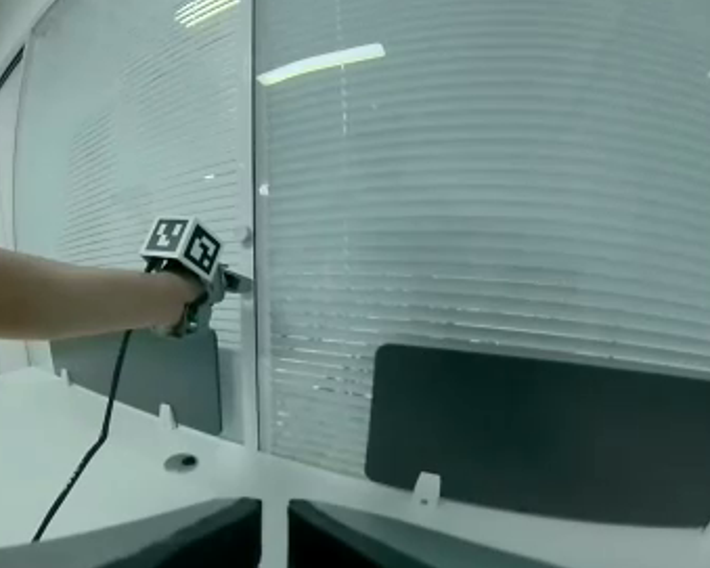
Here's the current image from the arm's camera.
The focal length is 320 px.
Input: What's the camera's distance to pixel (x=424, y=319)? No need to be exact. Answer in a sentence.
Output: In camera coordinates, pixel (x=424, y=319) has a depth of 49 centimetres.
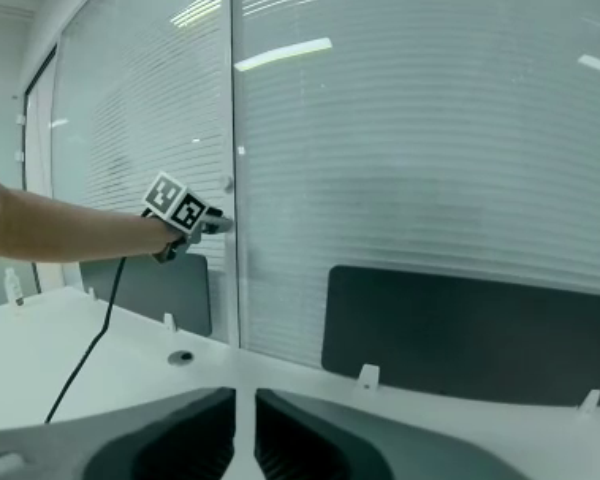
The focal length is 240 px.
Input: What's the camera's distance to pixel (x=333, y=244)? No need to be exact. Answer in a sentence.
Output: In camera coordinates, pixel (x=333, y=244) has a depth of 50 centimetres.
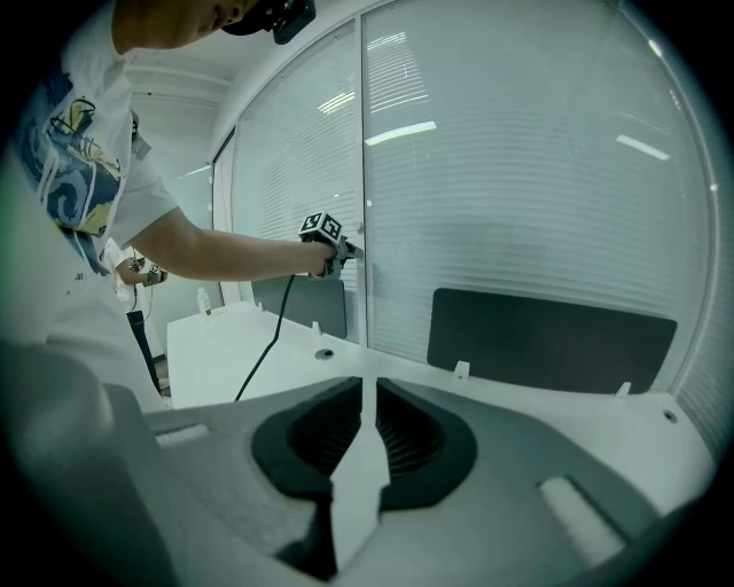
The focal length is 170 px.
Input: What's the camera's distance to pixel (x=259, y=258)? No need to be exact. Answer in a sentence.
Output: In camera coordinates, pixel (x=259, y=258) has a depth of 28 centimetres.
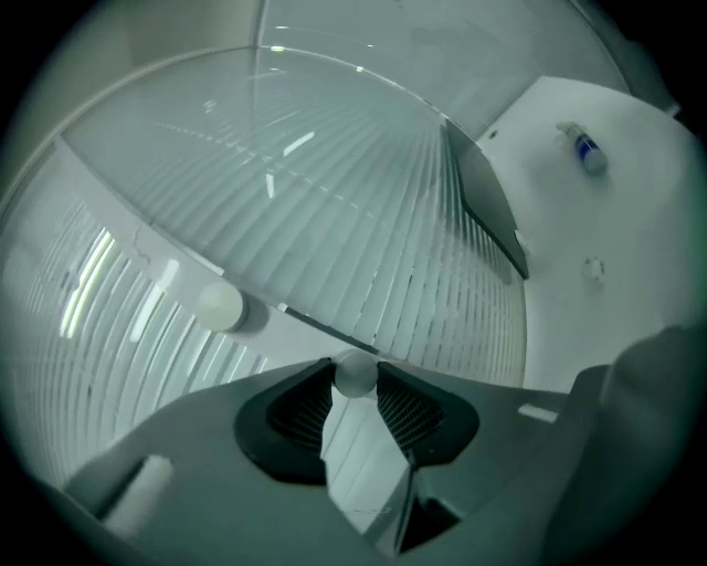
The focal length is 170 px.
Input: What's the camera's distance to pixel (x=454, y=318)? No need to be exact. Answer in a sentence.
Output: In camera coordinates, pixel (x=454, y=318) has a depth of 19 centimetres.
